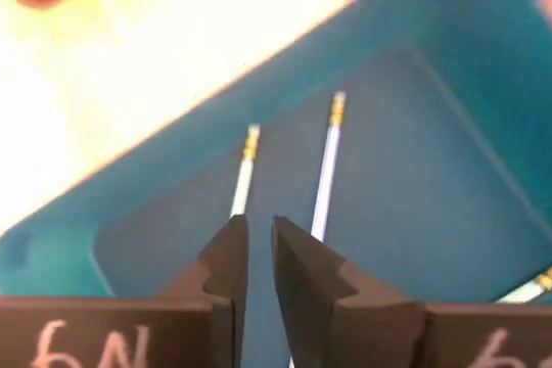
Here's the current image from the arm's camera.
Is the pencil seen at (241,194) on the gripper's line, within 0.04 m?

Yes

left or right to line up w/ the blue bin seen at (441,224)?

Right

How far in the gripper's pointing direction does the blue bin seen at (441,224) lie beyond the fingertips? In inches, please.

About 2.8 in

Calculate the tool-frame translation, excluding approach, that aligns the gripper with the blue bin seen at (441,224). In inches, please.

Right 4.3 in / down 1.3 in

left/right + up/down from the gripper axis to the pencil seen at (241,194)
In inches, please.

Left 0.1 in / down 0.9 in

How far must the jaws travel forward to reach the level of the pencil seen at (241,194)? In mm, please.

About 91 mm

